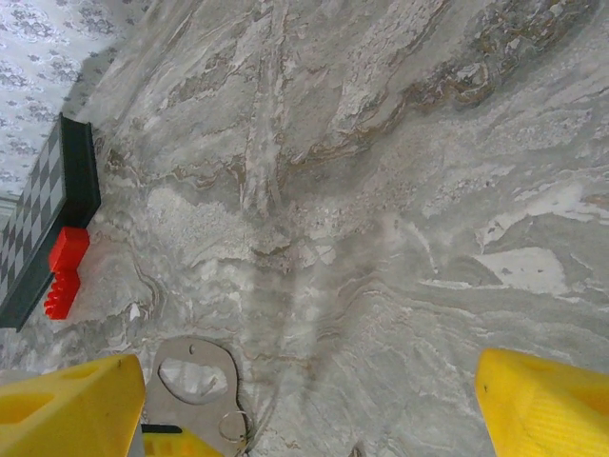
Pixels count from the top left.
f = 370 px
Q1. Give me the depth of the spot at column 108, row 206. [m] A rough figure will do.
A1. Somewhere near 0.48 meters.

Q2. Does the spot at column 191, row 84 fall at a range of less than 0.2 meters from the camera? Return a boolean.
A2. false

